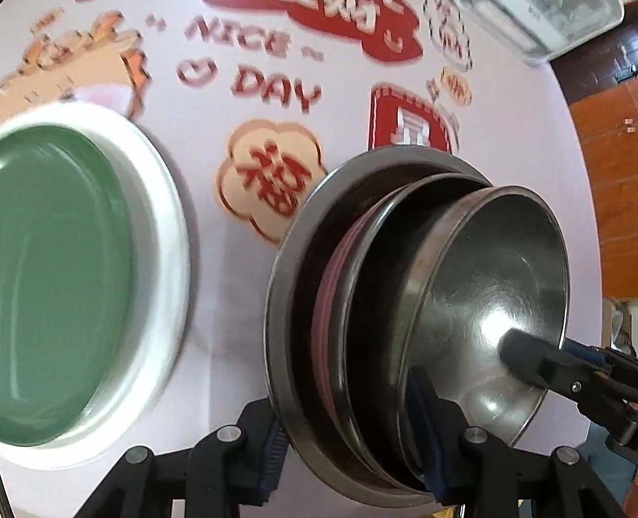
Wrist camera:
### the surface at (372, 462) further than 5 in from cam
no

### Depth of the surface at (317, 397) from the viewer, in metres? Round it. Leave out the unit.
0.09

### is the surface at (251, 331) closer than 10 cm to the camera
no

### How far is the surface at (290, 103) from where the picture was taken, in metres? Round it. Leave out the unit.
0.23

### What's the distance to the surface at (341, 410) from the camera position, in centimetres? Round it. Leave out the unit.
8

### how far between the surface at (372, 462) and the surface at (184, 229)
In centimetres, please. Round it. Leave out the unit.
15

